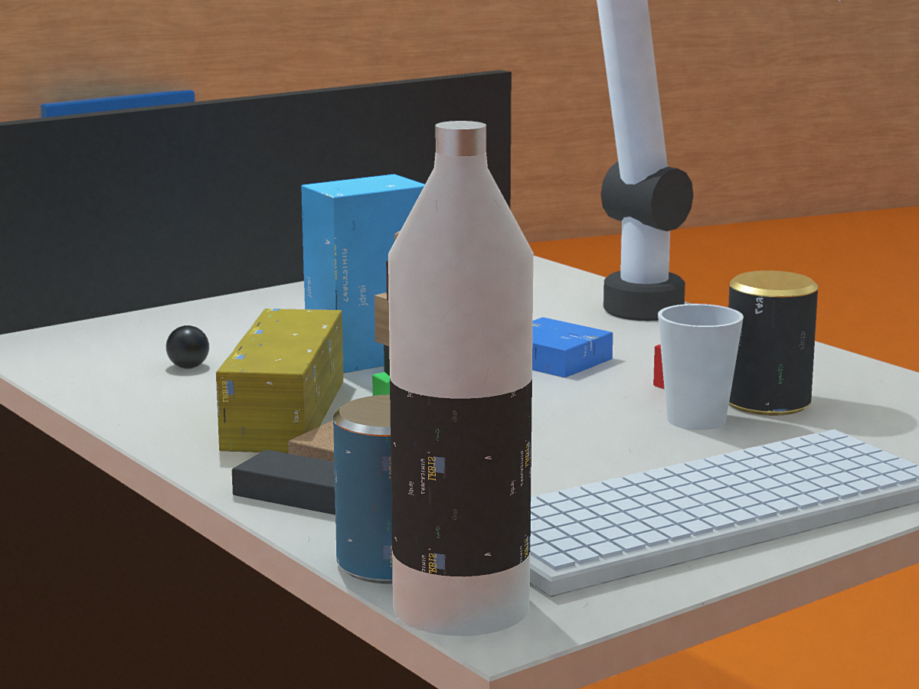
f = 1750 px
Operator: I'm checking: the spot at pixel <746, 214> further than 10 meters from the camera? Answer in JSON.
Robot: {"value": false}
Operator: Depth estimate for the can near <773, 341>, please. Answer in meters. Roughly is fine. Answer in JSON.
Robot: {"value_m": 1.5}
Operator: Could you estimate how far the box near <279, 379> is from the camera? Answer in meters. Roughly is fine. Answer in JSON.
Robot: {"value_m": 1.4}
Operator: What's the depth to the ball near <187, 347>? Answer in meters. Roughly is fine. Answer in JSON.
Robot: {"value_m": 1.6}
Operator: Which lies at the greater depth: the spot at pixel <488, 260> or the spot at pixel <331, 457>? Answer in JSON.
Robot: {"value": "spot at pixel <331, 457>"}
Operator: need distance the ball near <187, 347> to the spot at pixel <703, 553>
Answer in meters. Roughly is fine. Answer in JSON.
Robot: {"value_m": 0.6}
